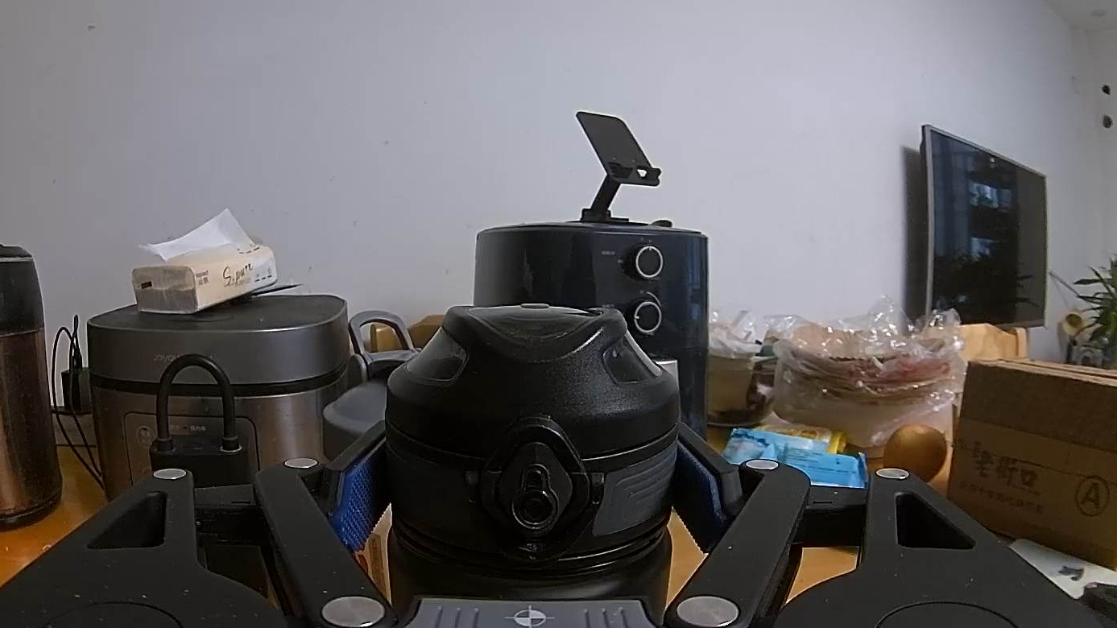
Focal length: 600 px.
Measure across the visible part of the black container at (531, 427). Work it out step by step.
True size ≈ 5.7 cm
Edges: (387, 456), (676, 459)
Size in the image = √((676 − 387)² + (459 − 456)²) = 289 px
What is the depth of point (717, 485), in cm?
10.5
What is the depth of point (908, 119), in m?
1.368
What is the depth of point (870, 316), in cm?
79.9
